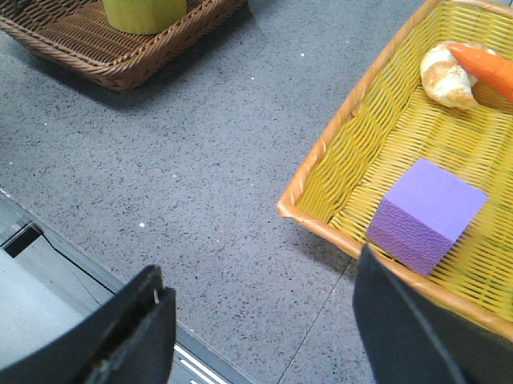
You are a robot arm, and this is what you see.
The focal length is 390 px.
the purple block near (426,211) horizontal side vs hand = right
sideways offset of the carrot near (490,68) from fingertips = 242 millimetres to the right
gripper lateral delta to the yellow basket near (387,126) = 140 millimetres to the right
the carrot near (490,68) vertical alignment error from the gripper axis, hand camera = 37 millimetres up
depth at the purple block near (426,211) = 302 millimetres
